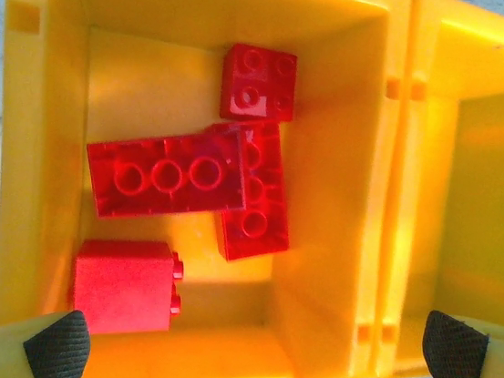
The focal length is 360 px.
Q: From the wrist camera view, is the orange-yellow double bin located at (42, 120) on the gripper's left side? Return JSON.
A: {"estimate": true}
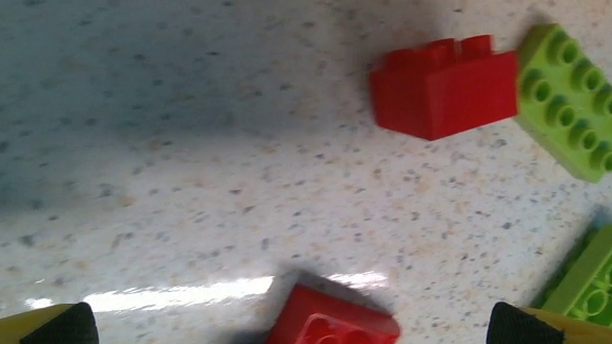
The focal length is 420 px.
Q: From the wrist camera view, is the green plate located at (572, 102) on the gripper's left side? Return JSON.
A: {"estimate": false}
